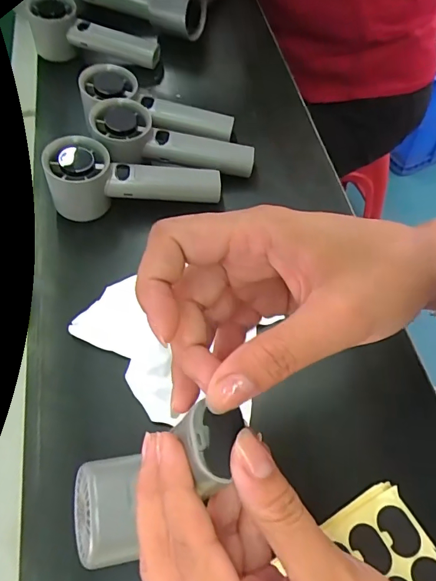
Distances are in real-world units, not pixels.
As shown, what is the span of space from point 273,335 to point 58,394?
24.0cm

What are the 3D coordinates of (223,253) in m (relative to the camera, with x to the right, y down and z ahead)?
(0.002, -0.014, 0.166)

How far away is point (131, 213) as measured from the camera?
0.415 meters

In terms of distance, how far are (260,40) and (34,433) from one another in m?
0.537

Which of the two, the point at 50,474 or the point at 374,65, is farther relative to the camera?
the point at 374,65

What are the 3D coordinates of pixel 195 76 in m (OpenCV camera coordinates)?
(-0.030, -0.285, 0.579)

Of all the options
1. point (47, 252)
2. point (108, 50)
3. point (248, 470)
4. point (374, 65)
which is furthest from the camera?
point (374, 65)

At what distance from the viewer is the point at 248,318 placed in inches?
8.36

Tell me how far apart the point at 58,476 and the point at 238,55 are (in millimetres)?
545

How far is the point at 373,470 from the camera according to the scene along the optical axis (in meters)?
0.294

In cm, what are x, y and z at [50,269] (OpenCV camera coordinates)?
(-14.9, -1.9, 38.7)

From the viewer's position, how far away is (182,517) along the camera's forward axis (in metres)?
0.152

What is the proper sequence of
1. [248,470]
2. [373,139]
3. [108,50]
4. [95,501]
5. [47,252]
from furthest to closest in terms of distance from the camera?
[373,139] > [108,50] > [47,252] > [95,501] > [248,470]

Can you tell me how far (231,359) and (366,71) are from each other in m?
0.658

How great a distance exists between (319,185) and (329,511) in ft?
0.966

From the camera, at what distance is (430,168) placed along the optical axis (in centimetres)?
141.0

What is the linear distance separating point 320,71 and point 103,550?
68.0cm

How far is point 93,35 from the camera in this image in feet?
1.672

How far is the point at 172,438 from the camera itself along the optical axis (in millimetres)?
171

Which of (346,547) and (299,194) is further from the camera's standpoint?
(299,194)

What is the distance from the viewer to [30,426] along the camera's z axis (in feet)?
1.075

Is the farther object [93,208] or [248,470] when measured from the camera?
[93,208]

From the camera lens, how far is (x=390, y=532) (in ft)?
0.910
